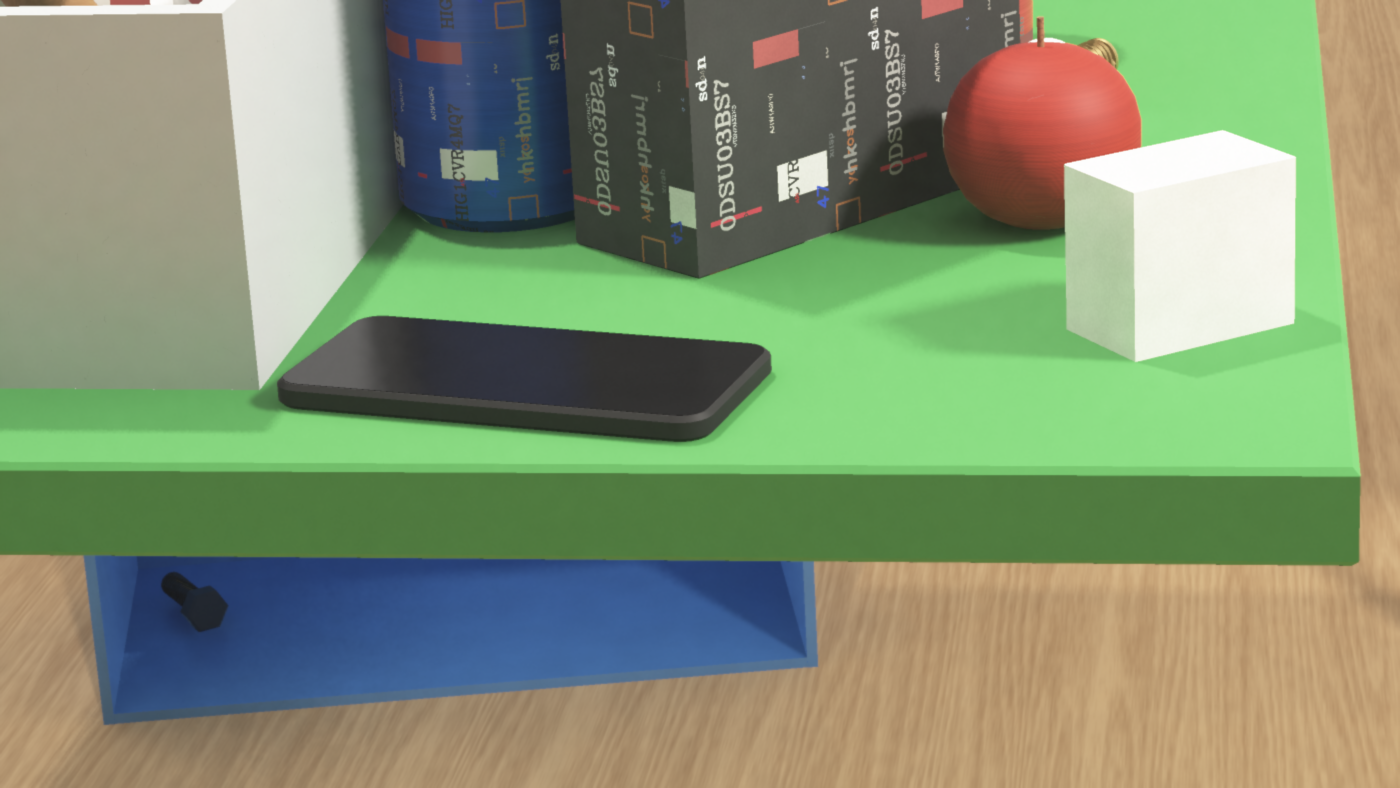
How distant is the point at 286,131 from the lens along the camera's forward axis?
1.119 meters

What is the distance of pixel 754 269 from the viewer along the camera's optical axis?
46.41 inches

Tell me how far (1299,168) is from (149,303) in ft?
1.387

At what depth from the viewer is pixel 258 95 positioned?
1.088 m

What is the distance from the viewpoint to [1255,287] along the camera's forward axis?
3.574ft

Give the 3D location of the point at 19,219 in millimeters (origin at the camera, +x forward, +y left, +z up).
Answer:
(1084, 210, 54)

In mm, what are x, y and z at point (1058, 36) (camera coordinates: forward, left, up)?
(1446, -147, 147)

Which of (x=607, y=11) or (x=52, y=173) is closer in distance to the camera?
(x=52, y=173)

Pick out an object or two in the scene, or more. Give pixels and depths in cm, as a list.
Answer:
- phone (528,377): 106.5 cm

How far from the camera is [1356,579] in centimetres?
275.7

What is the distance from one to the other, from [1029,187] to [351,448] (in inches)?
10.47

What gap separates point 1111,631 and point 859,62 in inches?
60.54

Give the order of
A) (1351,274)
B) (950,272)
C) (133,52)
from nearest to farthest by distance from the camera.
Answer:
(133,52)
(950,272)
(1351,274)

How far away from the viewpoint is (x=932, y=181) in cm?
124.0

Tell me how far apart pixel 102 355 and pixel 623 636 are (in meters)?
1.627

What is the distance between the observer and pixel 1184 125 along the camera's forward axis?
1.314 metres

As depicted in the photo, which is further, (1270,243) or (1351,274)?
(1351,274)

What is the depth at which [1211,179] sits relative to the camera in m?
1.069
